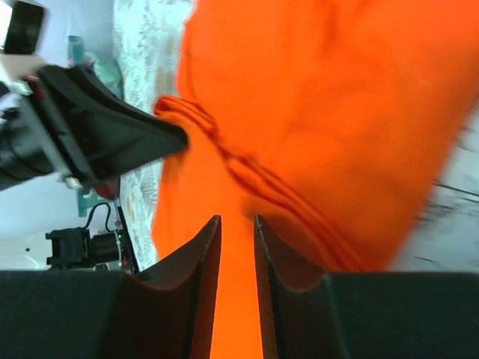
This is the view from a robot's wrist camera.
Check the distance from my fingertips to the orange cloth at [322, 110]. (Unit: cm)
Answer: about 6.7 centimeters
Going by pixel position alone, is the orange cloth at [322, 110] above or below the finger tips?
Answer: above
